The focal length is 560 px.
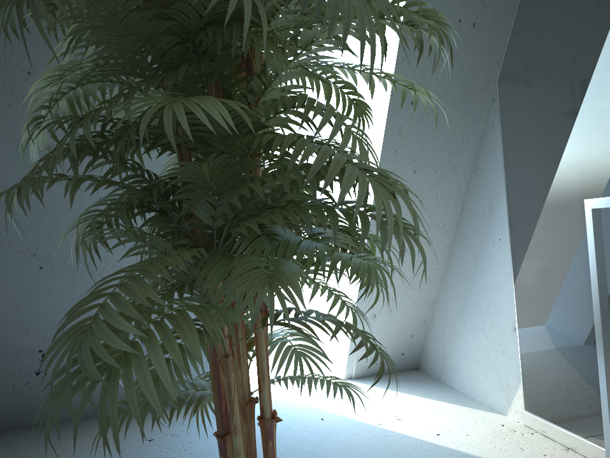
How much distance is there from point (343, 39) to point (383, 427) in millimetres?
1970

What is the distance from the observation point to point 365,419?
245cm

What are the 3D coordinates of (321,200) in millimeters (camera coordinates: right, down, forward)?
(26, -46, 911)

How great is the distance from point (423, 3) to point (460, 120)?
124 cm

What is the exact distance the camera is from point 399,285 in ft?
9.15

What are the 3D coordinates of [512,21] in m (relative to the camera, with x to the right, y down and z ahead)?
(0.77, -0.77, 2.11)

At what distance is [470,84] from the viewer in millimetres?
2220

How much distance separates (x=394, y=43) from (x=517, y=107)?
0.52 m

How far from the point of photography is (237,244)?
3.21 feet

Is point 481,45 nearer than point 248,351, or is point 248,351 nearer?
point 248,351

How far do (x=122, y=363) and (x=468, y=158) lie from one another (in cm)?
202

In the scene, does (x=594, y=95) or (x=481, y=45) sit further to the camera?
(x=481, y=45)

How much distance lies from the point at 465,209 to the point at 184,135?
171cm

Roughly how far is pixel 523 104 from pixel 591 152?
0.39 m

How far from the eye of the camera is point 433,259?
274 centimetres

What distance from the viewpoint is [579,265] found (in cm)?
186

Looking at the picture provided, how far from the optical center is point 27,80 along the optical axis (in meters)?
1.83

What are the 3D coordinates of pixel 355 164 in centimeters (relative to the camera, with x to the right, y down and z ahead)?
(8, -10, 88)

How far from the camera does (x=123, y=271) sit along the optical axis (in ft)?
2.69

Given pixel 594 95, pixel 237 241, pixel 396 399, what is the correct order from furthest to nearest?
pixel 396 399, pixel 594 95, pixel 237 241

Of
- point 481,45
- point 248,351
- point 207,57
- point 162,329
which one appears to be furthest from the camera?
point 481,45

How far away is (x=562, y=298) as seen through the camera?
6.41ft

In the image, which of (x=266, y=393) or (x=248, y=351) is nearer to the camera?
(x=266, y=393)
